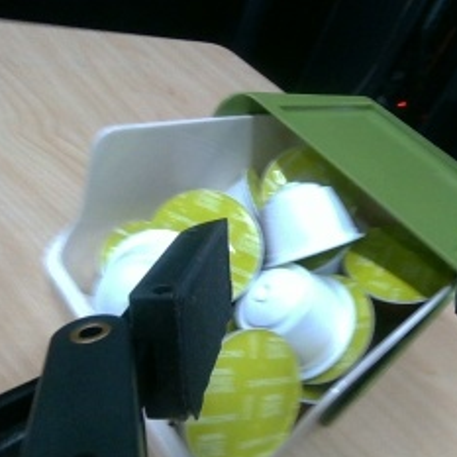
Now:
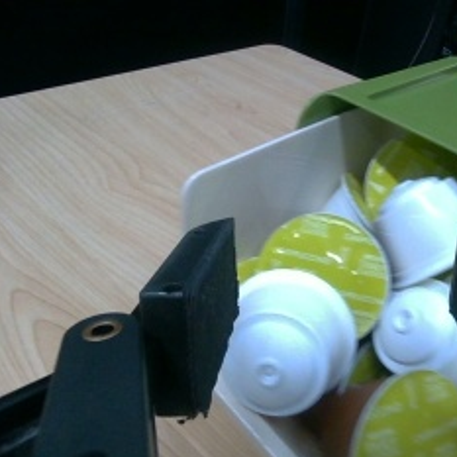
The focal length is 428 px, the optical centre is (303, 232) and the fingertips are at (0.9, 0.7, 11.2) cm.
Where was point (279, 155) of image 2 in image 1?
[193, 138]
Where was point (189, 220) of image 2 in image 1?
[94, 178]
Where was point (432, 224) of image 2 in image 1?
[305, 219]
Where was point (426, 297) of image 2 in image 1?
[286, 276]
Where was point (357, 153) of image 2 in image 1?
[262, 152]
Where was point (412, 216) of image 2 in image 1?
[291, 210]
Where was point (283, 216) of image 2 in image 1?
[183, 188]
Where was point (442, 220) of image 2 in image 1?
[314, 218]
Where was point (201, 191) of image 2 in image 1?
[111, 150]
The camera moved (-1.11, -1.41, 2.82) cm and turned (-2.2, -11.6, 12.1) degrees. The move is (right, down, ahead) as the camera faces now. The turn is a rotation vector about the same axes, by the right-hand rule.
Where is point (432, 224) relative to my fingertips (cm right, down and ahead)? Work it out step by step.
Same point in image 1: (305, 219)
Lens distortion: small
Corrected for the turn = (305, 219) rotated by (2.2, 11.6, -12.1) degrees = (388, 193)
Shift in x = 388 − 432 = -44 px
Pixels from centre = 388 − 303 = 85 px
Depth = (focal length × move right − pixels from centre × move ahead) / shift = (428 × (-1.11) − 85 × 2.82) / (-44) = (-475.08 − 239.7) / (-44) = -714.78 / (-44) = 16.2 cm
Right of the camera = (x − centre x) × depth / focal length = (432 − 303) × 16.2 / 428 = 4.9 cm
Down from the camera = (y − centre y) × depth / focal length = (224 − 232) × 16.2 / 428 = -0.3 cm
Offset = (right, down, depth) − fingertips = (4.9, -0.3, 16.2) − (0.9, 0.7, 11.2) = (4.0, -1.0, 5.0) cm
Between the fingers? no
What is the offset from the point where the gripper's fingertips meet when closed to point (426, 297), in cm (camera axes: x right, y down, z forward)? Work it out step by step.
Same point in image 1: (286, 276)
Lens distortion: small
Corrected for the turn = (286, 276) rotated by (2.2, 11.6, -12.1) degrees = (381, 253)
Shift in x = 381 − 426 = -45 px
Pixels from centre = 381 − 303 = 78 px
Depth = (focal length × move right − pixels from centre × move ahead) / shift = (428 × (-1.11) − 78 × 2.82) / (-45) = (-475.08 − 219.96) / (-45) = -695.04 / (-45) = 15.4 cm
Right of the camera = (x − centre x) × depth / focal length = (426 − 303) × 15.4 / 428 = 4.4 cm
Down from the camera = (y − centre y) × depth / focal length = (297 − 232) × 15.4 / 428 = 2.3 cm
Offset = (right, down, depth) − fingertips = (4.4, 2.3, 15.4) − (0.9, 0.7, 11.2) = (3.5, 1.6, 4.2) cm
Between the fingers? no
